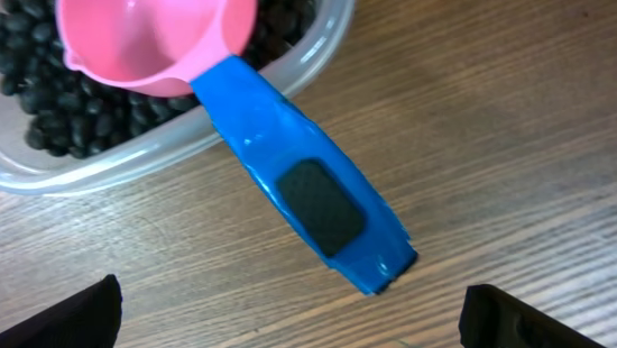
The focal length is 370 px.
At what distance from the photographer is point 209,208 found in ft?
0.65

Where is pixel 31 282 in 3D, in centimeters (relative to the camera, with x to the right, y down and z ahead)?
(-16.3, 6.4, 20.8)

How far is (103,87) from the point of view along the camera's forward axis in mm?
160

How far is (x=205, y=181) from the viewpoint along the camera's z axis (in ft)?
0.65

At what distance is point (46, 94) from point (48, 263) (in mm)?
110

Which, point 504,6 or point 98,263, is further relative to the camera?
point 98,263

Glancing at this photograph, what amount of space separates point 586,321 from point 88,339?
0.736 feet

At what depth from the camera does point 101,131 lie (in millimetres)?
151

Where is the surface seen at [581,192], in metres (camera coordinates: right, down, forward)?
(0.137, 0.009, 0.185)

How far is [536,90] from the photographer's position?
0.598 feet

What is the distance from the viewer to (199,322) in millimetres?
204

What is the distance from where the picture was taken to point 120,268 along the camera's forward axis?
0.20 m

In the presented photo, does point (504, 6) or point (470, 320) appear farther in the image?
point (504, 6)

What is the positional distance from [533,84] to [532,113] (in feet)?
0.05

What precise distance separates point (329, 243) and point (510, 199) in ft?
0.43

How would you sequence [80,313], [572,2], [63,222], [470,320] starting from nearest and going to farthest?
[80,313] < [470,320] < [572,2] < [63,222]

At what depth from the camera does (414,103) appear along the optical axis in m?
0.19

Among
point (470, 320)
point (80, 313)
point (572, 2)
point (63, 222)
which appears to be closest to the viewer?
point (80, 313)

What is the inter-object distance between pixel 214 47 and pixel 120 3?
0.202 feet

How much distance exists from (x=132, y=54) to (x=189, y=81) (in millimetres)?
48

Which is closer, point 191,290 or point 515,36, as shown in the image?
point 515,36

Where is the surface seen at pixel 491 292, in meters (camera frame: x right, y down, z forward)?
(0.044, 0.028, 0.089)

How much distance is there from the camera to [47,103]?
0.15 meters
